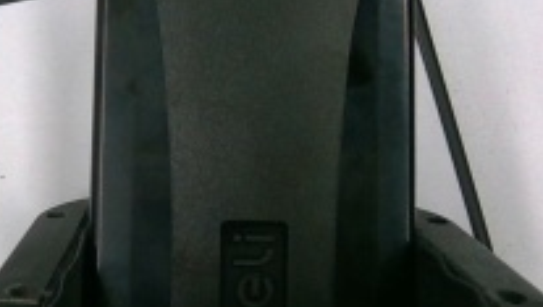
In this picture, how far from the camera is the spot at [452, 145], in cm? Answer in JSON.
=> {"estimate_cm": 13.7}
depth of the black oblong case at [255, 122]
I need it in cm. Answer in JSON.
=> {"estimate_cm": 7.9}
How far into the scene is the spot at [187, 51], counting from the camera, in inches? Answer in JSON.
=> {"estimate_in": 3.1}
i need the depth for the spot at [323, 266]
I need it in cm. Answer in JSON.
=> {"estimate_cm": 7.8}
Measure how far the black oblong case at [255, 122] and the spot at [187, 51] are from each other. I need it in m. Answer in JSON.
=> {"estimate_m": 0.013}
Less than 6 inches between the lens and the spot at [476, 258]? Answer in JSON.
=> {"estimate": true}
